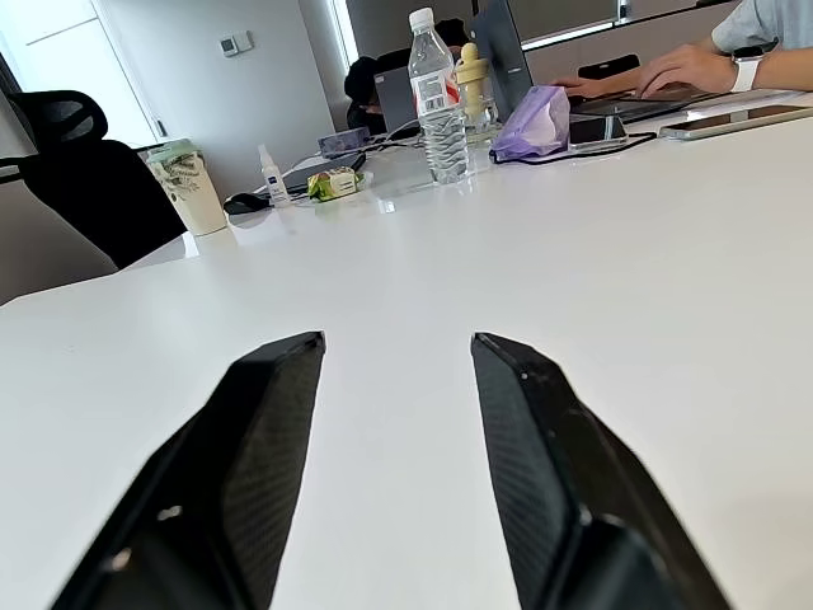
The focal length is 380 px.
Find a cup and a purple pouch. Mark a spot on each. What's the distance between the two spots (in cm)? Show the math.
Cup: at (189, 189), depth ~ 64.1 cm
Purple pouch: at (532, 125), depth ~ 58.7 cm
Difference across the image ~ 55.9 cm
Depth difference = 64.1 - 58.7 = 5.4 cm
Distance = sqrt(difference across the image**2 + depth difference**2) = sqrt(55.9**2 + 5.4**2) = 56.2 cm
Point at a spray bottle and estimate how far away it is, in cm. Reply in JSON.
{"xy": [269, 172], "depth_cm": 73.5}
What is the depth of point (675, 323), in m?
0.203
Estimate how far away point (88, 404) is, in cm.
28.1
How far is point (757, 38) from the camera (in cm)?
80.7
